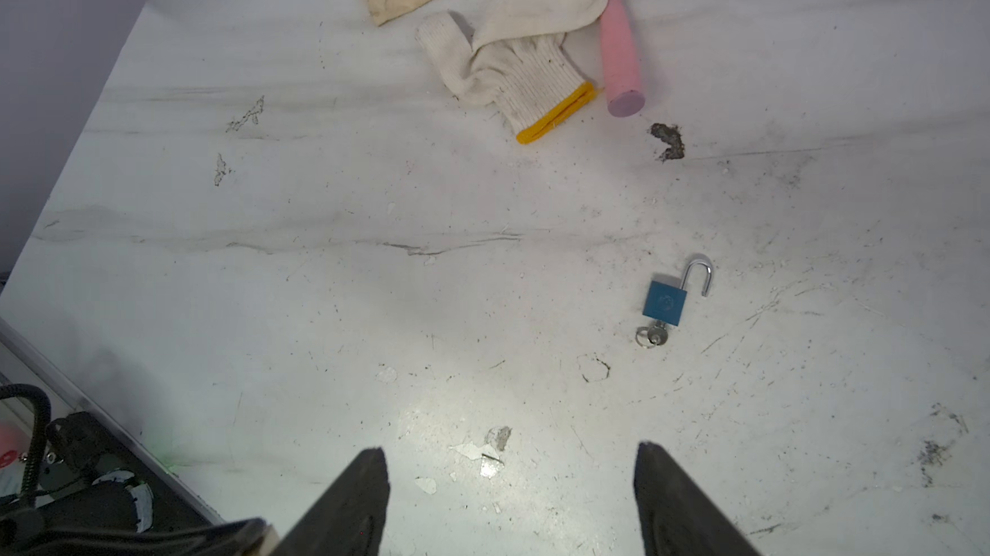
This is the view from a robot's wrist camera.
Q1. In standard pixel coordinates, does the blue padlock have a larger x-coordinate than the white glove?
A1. yes

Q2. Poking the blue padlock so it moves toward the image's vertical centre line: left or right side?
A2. right

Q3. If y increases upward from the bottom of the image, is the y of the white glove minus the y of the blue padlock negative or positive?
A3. positive

